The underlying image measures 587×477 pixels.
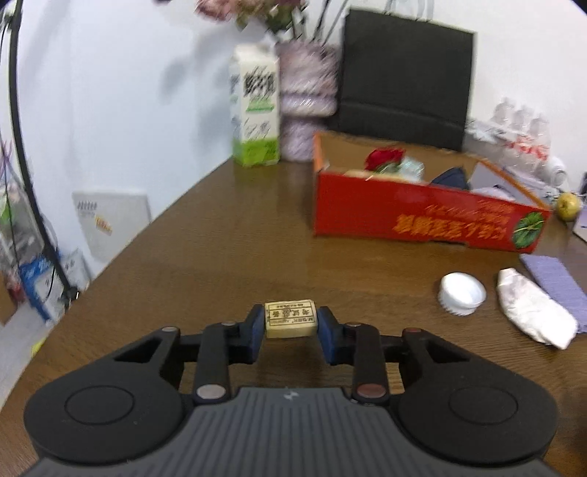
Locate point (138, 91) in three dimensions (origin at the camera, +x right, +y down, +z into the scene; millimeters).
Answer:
(-427, -424, 583)

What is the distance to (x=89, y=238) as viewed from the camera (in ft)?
3.005

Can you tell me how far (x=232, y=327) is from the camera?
10.3 cm

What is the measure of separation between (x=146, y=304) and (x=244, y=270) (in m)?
0.090

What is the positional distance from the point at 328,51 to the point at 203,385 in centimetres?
51.2

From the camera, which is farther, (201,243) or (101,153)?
(101,153)

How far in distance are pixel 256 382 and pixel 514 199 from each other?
43.0cm

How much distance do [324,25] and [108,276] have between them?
1.971 feet

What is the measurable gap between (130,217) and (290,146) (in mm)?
631

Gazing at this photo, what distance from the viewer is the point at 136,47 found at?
0.509 meters

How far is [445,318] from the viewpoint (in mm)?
191

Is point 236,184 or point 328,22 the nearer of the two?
point 236,184

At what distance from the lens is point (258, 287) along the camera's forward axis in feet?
0.726

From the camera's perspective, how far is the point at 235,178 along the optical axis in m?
0.429

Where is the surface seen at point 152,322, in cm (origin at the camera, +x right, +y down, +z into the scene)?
(-10.5, 5.9, 18.1)

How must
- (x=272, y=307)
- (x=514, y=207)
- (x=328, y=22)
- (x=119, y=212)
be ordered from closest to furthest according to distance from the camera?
(x=272, y=307)
(x=514, y=207)
(x=328, y=22)
(x=119, y=212)

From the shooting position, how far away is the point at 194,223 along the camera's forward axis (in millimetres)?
306

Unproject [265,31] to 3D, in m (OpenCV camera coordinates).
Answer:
(-0.060, -0.477, 0.473)

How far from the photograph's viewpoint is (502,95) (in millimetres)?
430

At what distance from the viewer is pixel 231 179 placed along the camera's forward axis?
428 millimetres

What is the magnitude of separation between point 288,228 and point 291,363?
6.53 inches

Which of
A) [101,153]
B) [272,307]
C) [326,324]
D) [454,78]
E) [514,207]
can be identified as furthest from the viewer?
[101,153]

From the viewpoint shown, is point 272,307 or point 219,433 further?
point 272,307
